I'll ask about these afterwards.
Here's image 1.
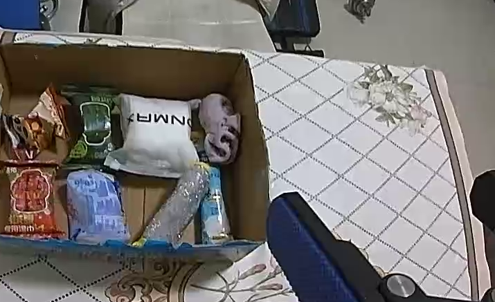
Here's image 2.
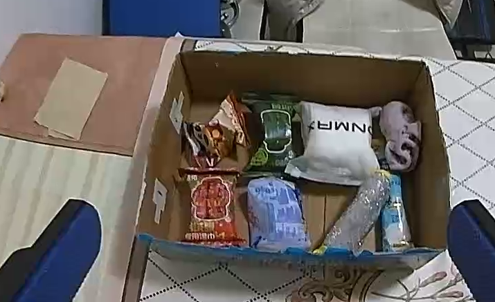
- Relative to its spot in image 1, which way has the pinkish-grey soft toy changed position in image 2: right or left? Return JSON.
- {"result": "right"}
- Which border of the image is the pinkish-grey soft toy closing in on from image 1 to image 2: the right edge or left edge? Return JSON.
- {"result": "right edge"}
